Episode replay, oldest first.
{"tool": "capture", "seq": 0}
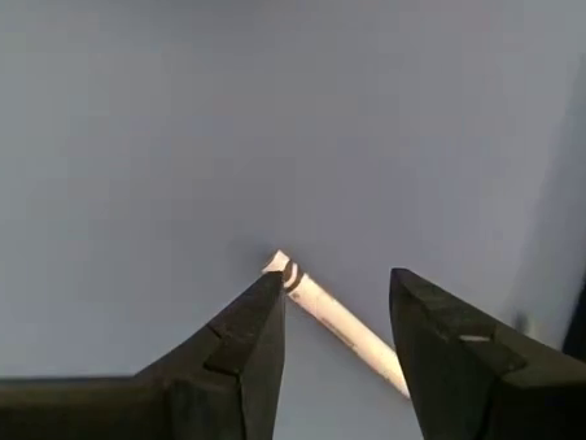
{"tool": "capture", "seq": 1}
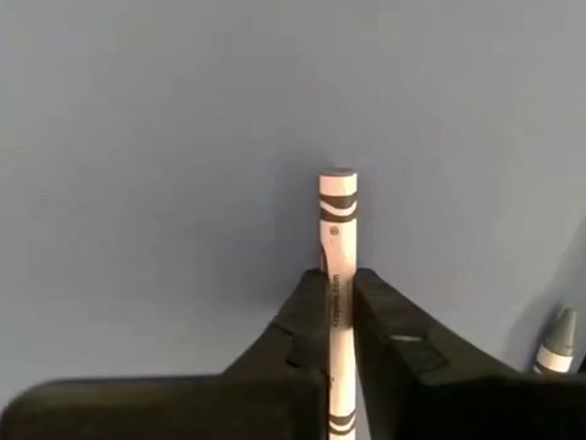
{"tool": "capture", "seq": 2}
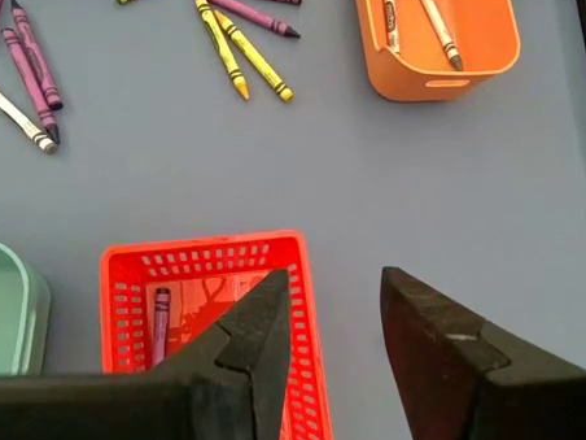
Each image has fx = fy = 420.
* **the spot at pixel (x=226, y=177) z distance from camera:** 30.4cm
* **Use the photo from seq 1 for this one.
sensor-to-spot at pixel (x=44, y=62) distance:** 8.0cm
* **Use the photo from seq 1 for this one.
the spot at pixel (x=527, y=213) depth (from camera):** 10.5cm
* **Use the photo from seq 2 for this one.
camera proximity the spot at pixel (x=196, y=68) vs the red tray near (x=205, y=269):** The red tray near (x=205, y=269)
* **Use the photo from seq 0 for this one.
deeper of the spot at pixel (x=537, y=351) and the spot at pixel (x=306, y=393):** The spot at pixel (x=306, y=393)
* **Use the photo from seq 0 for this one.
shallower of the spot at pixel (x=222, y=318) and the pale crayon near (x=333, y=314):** The spot at pixel (x=222, y=318)
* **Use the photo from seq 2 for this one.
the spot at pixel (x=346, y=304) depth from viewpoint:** 29.8cm
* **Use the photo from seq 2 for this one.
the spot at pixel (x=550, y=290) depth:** 32.9cm
